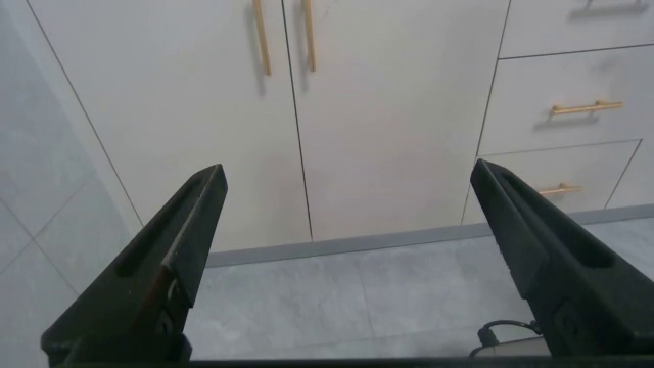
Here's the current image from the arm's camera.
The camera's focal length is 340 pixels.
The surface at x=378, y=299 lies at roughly 902 mm from the camera.
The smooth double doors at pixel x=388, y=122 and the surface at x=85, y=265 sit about 673 mm from each other.
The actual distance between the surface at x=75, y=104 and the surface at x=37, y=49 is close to 100 mm.
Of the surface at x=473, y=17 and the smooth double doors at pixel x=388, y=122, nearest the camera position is the surface at x=473, y=17.
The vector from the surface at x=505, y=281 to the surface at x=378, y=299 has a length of 360 mm.
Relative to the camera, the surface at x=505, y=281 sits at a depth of 923 mm.
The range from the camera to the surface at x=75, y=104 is 617 mm.
